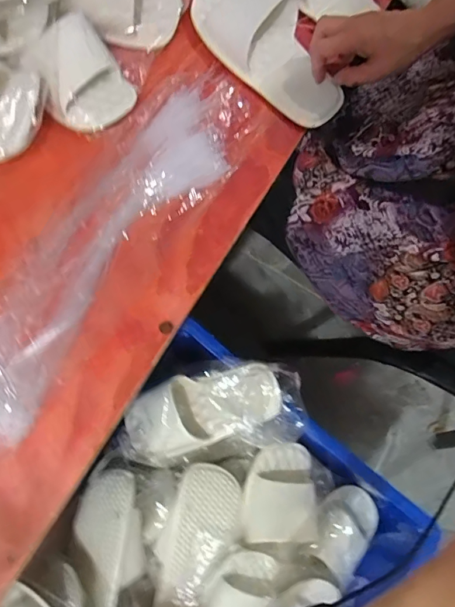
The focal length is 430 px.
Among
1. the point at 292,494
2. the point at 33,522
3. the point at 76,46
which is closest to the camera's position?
the point at 33,522

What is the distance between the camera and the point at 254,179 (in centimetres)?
54.4

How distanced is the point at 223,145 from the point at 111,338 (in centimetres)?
27.0

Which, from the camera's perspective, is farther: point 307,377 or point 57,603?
point 307,377

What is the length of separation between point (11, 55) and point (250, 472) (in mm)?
613

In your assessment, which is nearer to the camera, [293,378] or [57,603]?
[57,603]

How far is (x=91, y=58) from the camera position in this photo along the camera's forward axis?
51.7 centimetres

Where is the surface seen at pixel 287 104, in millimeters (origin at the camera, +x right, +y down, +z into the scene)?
(75, -252, 565)

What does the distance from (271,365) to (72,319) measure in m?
0.26

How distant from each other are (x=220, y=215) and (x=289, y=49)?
0.800 ft

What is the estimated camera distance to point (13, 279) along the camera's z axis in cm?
47.8

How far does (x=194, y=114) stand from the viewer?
545 mm

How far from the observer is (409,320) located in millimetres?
476

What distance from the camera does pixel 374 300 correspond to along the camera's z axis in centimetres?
49.5

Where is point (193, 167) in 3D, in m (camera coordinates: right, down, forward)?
(-0.042, -0.161, 0.523)

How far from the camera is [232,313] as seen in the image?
1.05 m

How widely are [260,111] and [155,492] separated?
19.98 inches

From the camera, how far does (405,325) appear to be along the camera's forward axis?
1.585ft

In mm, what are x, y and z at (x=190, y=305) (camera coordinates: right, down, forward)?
(-43, 4, 496)

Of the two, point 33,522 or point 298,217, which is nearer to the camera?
point 33,522

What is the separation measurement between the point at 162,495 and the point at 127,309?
25.7cm

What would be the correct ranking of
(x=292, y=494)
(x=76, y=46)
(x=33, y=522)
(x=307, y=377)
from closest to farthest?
1. (x=33, y=522)
2. (x=76, y=46)
3. (x=292, y=494)
4. (x=307, y=377)

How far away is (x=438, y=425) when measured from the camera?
1.01 m
